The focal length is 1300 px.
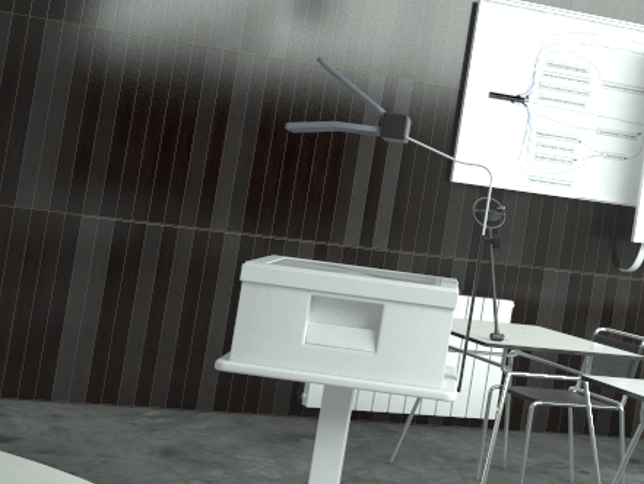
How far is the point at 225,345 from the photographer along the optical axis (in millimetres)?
6404

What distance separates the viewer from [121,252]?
620 centimetres

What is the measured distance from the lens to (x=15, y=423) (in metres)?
5.60

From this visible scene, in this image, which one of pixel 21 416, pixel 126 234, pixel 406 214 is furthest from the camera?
pixel 406 214

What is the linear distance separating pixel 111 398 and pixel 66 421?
20.1 inches

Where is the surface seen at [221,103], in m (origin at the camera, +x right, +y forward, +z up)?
(-0.49, 6.29, 0.67)

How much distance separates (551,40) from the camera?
22.2 ft

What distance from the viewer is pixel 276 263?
342 cm

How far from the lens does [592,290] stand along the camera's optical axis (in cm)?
701

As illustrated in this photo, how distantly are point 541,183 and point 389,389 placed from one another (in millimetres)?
3735

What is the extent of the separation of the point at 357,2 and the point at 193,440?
2.32 metres

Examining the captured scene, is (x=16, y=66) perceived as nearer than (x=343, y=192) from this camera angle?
Yes

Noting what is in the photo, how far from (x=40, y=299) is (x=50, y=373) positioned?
1.16 feet

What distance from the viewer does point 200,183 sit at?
629cm

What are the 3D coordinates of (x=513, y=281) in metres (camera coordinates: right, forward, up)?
(1.02, 6.85, -0.21)

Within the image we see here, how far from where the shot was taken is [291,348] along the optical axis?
333cm

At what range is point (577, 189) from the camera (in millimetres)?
6882

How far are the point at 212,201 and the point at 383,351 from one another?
313 cm

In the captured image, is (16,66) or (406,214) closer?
(16,66)

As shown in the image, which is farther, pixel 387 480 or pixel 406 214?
pixel 406 214

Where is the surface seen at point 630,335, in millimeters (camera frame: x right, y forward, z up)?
(1327, 5544, -402)

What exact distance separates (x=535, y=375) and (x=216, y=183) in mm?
2005

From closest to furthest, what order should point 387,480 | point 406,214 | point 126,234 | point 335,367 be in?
point 335,367 < point 387,480 < point 126,234 < point 406,214
